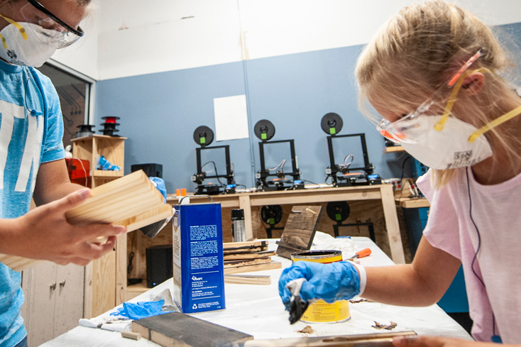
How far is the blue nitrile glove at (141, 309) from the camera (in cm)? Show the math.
Edge pixels: (111, 313), (161, 310)
Physical span ≈ 12.9 cm
Span in the image = sqrt((161 - 111)^2 + (313 - 310)^2) = 50 px
Focal length ≈ 380 px
Distance from the camera = focal length * physical span / span in the image = 380 * 12.9 / 50 = 98.0 cm
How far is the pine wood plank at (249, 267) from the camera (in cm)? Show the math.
Edge pixels: (223, 271), (281, 264)
Physical span ≈ 20.2 cm
Span in the image = sqrt((281 - 223)^2 + (271 - 264)^2) = 58 px
Distance from the camera = focal length * physical span / span in the image = 380 * 20.2 / 58 = 132.3 cm
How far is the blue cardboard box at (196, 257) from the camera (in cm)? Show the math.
Edge pixels: (195, 204), (200, 311)
Physical span ≈ 27.5 cm
Span in the image = sqrt((200 - 195)^2 + (311 - 204)^2) = 107 px
Distance from the camera = focal length * physical span / span in the image = 380 * 27.5 / 107 = 97.7 cm
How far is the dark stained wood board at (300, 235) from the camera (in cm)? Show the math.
Edge pixels: (309, 205), (288, 258)
Physical span ≈ 22.8 cm
Span in the image = sqrt((309 - 288)^2 + (258 - 205)^2) = 57 px
Distance from the camera = focal length * physical span / span in the image = 380 * 22.8 / 57 = 152.0 cm
